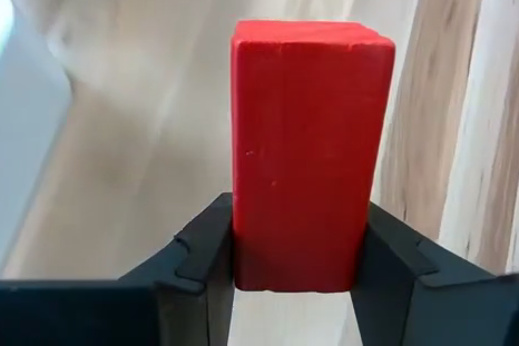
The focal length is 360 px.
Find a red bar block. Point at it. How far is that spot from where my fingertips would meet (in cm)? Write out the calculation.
Where the fingertips would meet: pixel (289, 211), depth ≈ 11.0 cm
Red bar block: pixel (312, 67), depth ≈ 6.7 cm
Ahead = object depth - fingertip depth = 6.7 - 11.0 = -4.3 cm
Right of the fingertips ≈ 0.0 cm
Down from the fingertips ≈ -3.4 cm
Distance = √(ahead² + right² + down²) = √((-4.3)² + 0.0² + (-3.4)²) = 5.5 cm
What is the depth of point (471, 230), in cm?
21.5
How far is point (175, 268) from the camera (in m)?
0.062
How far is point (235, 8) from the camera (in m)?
0.233
